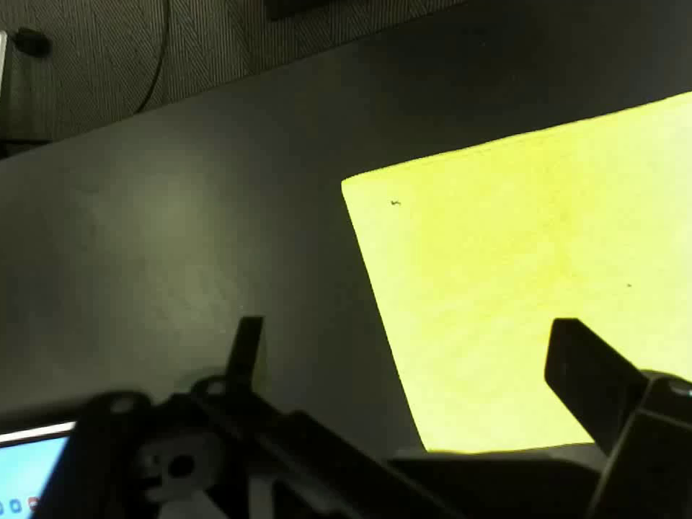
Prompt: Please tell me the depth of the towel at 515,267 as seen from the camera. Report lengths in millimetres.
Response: Roughly 507 mm.

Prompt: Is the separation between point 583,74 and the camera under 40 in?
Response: Yes.

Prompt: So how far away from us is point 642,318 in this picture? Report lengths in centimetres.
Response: Roughly 50.2 cm.

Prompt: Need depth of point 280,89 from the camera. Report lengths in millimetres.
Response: Roughly 490 mm.

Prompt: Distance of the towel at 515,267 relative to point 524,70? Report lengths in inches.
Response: Roughly 6.8 in.

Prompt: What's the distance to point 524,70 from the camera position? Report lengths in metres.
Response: Roughly 0.450 m.

